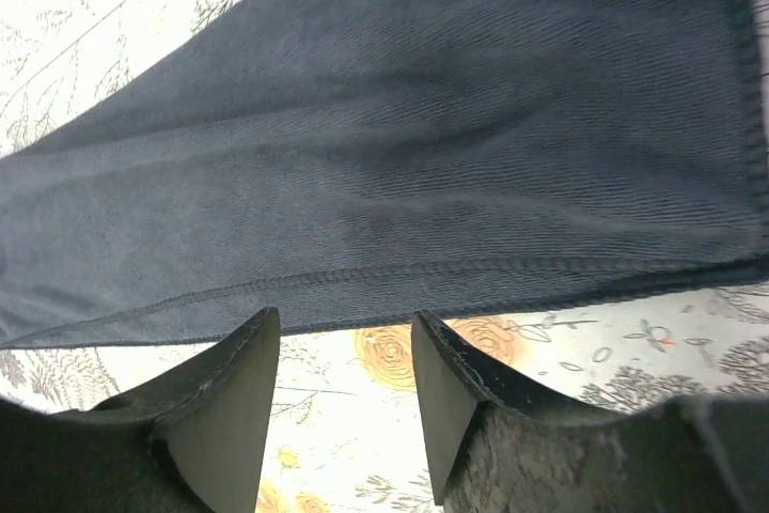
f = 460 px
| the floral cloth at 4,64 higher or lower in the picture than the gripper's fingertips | higher |
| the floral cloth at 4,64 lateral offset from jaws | left 0.216 m |
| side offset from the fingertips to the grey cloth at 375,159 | right 0.012 m |
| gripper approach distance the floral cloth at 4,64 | 0.197 m |
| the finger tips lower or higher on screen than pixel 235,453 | higher |
